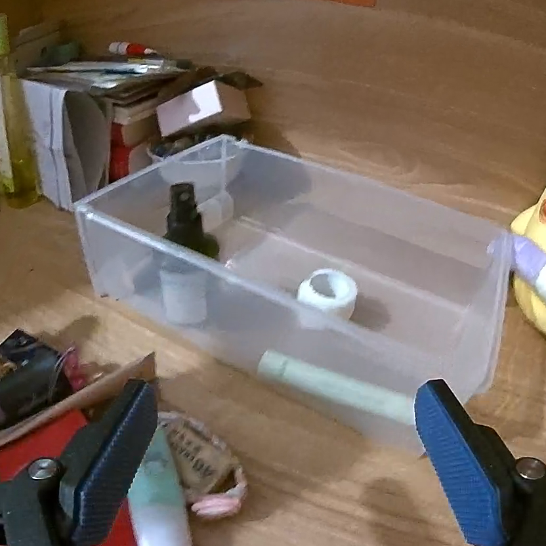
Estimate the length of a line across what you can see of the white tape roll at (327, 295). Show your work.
Real span ≈ 3.8 cm
Opposite edges: (304, 279), (356, 302)
Apparent span = sqrt((356 - 304)^2 + (302 - 279)^2) = 57 px
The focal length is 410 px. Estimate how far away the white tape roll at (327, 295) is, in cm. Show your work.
Depth = focal length * real span / apparent span = 410 * 3.8 / 57 = 27.3 cm
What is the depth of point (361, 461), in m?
0.20
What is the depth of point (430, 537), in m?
0.16
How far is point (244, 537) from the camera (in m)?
0.16
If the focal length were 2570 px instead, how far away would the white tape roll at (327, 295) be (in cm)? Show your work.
Depth = focal length * real span / apparent span = 2570 * 3.8 / 57 = 171.3 cm
